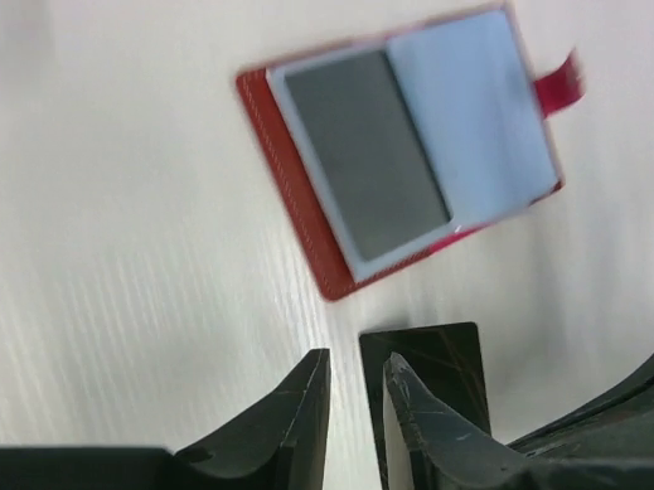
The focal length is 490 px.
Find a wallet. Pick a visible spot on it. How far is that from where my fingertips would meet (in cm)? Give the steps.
Where the fingertips would meet: at (353, 366), depth ≈ 14.9 cm
Wallet: at (407, 139), depth ≈ 22.5 cm
Ahead = object depth - fingertip depth = 22.5 - 14.9 = 7.6 cm
Right of the fingertips ≈ 2.5 cm
Down from the fingertips ≈ -9.4 cm
Straight-line distance = √(ahead² + right² + down²) = √(7.6² + 2.5² + (-9.4)²) = 12.3 cm
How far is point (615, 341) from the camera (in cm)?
30.3
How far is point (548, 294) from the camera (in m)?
0.277
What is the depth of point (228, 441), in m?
0.081
